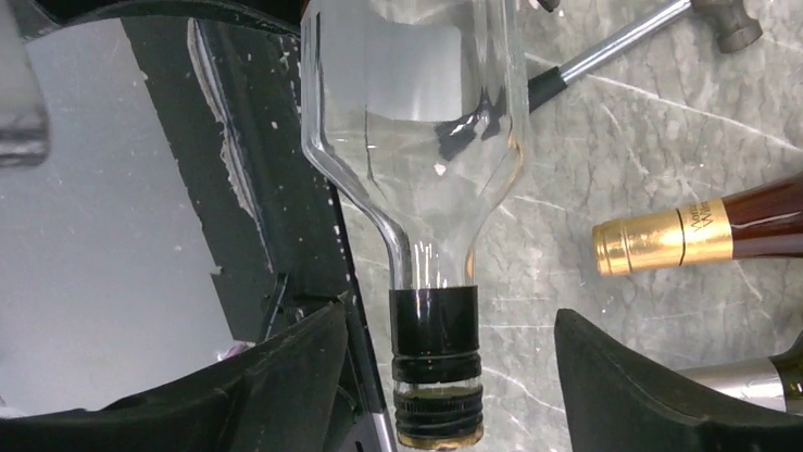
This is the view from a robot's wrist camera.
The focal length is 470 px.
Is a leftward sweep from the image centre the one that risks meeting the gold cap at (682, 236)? no
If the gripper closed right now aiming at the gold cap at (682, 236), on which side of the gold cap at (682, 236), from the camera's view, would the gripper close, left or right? left
